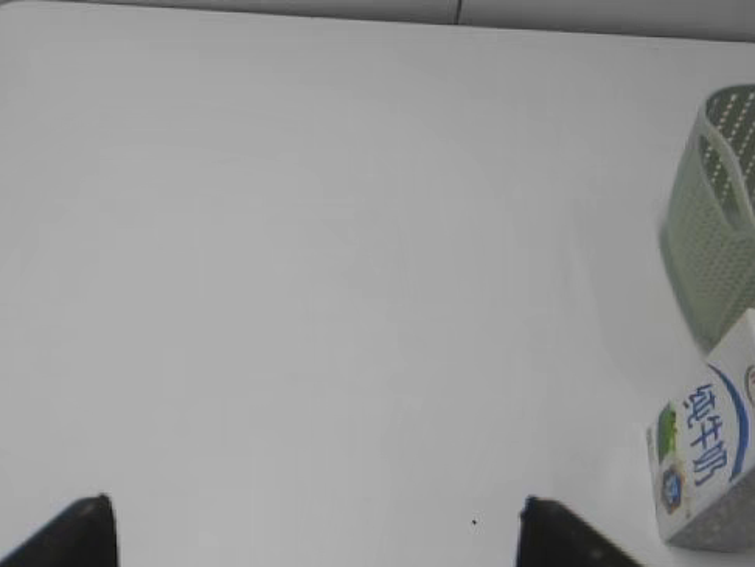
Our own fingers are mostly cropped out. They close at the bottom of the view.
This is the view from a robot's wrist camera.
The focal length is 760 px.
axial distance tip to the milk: 7.8 inches.
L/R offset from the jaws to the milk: Right: 7.0 inches.
